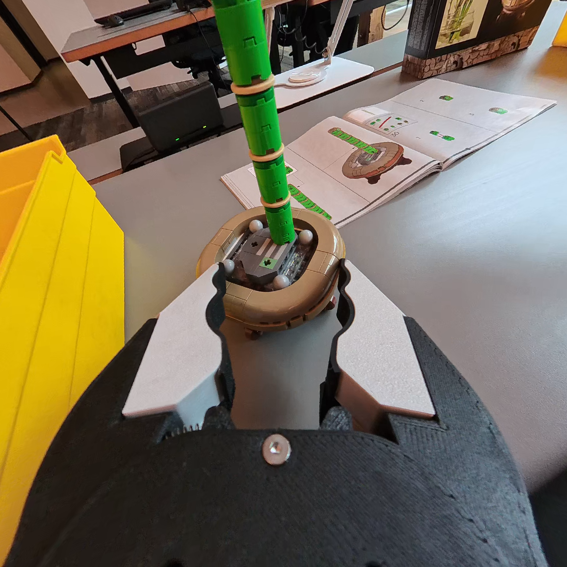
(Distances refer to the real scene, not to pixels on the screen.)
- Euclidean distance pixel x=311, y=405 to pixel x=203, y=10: 167.4 centimetres.
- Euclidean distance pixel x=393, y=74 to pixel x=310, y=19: 162.6 centimetres.
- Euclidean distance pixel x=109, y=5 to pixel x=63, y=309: 447.7 centimetres.
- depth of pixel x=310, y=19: 146.4 centimetres.
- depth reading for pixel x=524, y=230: 19.7 centimetres.
